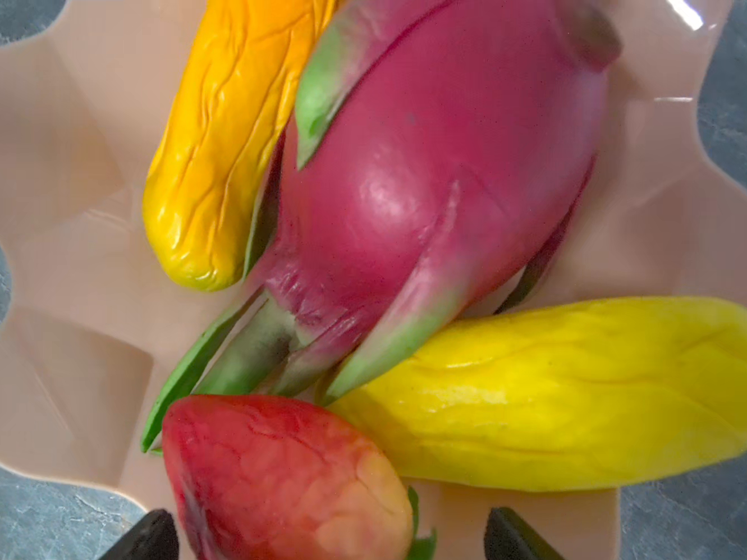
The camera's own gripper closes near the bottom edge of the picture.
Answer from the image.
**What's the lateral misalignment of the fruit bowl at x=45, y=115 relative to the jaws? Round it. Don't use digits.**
left by ten centimetres

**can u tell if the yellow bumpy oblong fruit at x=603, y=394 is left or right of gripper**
right

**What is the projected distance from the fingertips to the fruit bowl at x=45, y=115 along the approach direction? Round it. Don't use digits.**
nine centimetres

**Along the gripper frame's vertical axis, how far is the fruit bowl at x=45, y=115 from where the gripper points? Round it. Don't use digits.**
up by nine centimetres

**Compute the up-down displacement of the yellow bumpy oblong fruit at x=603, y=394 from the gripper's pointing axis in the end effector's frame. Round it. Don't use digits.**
up by three centimetres

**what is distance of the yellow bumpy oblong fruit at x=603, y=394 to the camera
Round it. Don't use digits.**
nine centimetres

